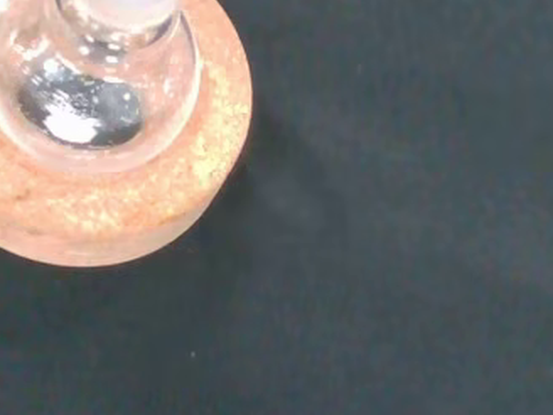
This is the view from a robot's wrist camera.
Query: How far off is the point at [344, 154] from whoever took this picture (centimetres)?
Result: 29.3 cm
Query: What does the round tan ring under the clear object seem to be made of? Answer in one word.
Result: Cork
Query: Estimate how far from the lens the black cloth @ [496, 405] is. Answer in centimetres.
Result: 28.2 cm
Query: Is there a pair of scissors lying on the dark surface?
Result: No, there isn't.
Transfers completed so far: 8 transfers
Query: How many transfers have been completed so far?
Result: So far, 8 transfers have been completed.
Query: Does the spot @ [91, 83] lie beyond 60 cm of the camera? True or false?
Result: false
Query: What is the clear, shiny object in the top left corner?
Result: A piece of glassware
